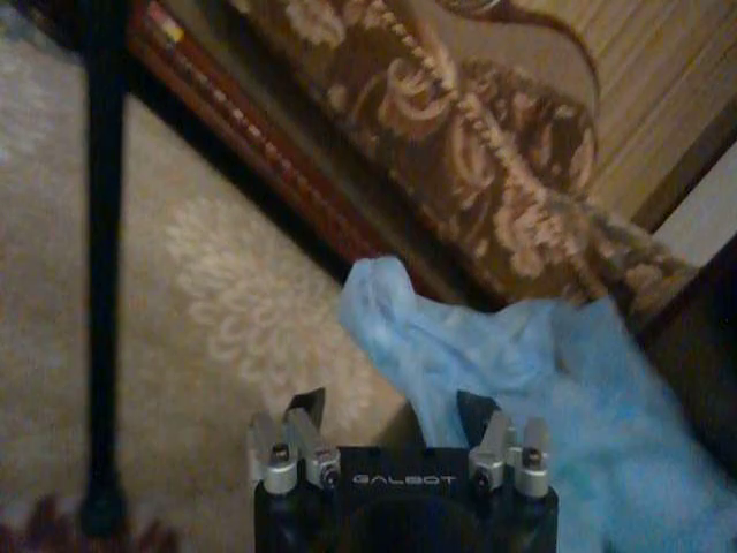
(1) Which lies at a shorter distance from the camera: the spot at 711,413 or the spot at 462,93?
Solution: The spot at 711,413.
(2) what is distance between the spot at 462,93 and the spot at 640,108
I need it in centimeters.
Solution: 251.4 cm.
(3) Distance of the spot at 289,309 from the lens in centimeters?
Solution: 72.6 cm.
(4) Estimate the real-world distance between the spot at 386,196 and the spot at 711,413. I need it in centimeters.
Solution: 62.8 cm.
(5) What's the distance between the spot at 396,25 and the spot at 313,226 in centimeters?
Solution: 35.4 cm.
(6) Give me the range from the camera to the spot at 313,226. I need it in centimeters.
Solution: 84.9 cm.
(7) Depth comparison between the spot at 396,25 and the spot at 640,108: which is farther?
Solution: The spot at 640,108.
